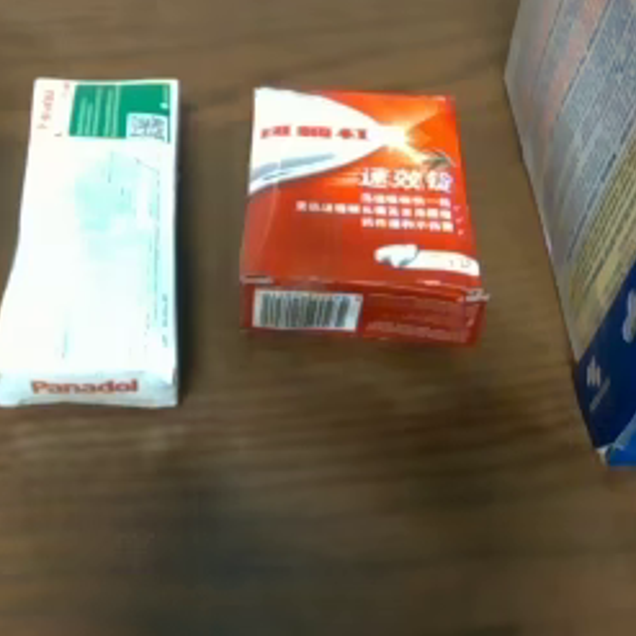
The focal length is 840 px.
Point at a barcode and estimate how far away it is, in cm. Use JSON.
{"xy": [287, 307], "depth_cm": 24.2}
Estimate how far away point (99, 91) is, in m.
0.288
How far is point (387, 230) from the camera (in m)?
0.243
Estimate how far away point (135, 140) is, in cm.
27.2
